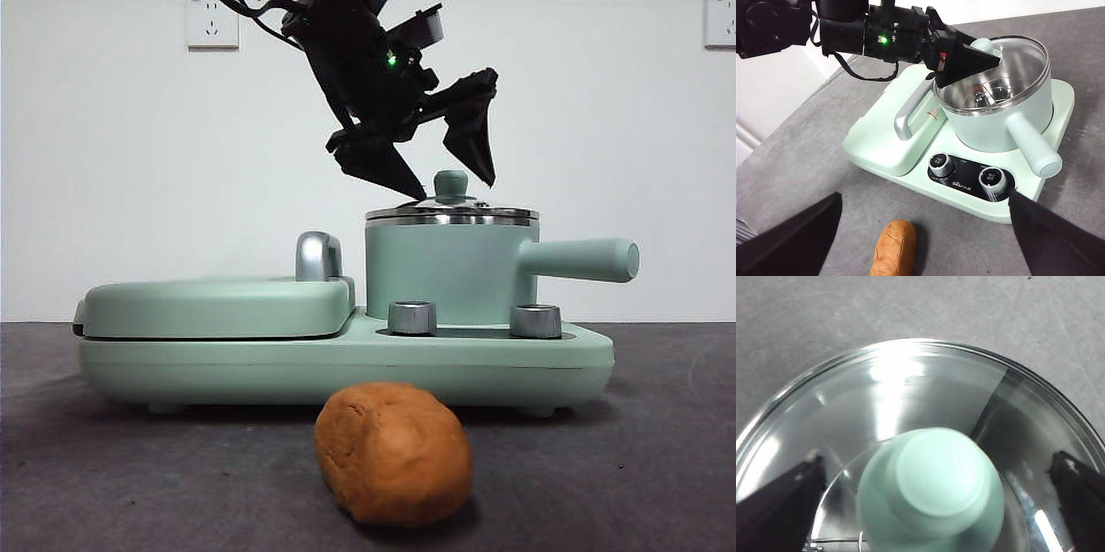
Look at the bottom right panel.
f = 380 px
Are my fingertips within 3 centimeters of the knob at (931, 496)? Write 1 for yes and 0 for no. 1
